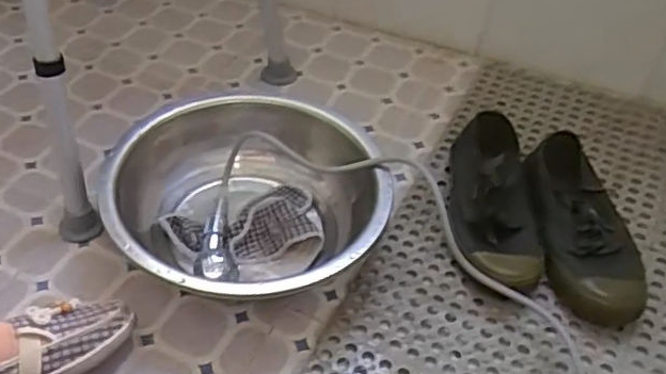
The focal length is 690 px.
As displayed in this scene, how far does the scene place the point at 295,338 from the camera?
2.438 ft

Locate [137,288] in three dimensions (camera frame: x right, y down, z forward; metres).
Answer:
(-0.230, 0.119, 0.779)

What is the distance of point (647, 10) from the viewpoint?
1143mm

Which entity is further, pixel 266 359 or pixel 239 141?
pixel 239 141

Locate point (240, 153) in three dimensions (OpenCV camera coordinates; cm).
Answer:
(-12.2, -4.3, 89.1)

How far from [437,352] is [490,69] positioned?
1.871ft

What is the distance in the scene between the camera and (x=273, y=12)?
1.034 m

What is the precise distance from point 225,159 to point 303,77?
0.896 feet

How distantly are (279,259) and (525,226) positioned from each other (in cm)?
29.7

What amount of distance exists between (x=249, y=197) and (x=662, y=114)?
63.1 cm

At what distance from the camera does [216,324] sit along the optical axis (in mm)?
750

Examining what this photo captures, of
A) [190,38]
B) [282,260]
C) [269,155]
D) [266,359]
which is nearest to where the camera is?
[266,359]

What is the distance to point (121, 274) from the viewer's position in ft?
2.601

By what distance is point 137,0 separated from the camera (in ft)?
4.070

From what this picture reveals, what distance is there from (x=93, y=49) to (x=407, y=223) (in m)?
0.628

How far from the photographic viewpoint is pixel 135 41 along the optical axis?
1.151m

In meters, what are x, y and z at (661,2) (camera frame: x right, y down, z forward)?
(0.495, -0.282, 1.127)

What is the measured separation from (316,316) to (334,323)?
2.2 centimetres

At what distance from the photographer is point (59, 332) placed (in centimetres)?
65.0

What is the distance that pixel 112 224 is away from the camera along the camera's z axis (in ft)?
2.323

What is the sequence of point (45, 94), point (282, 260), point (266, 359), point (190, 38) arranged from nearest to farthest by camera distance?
point (266, 359) → point (282, 260) → point (45, 94) → point (190, 38)

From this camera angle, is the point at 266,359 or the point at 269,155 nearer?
the point at 266,359

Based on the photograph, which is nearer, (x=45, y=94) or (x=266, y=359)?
(x=266, y=359)
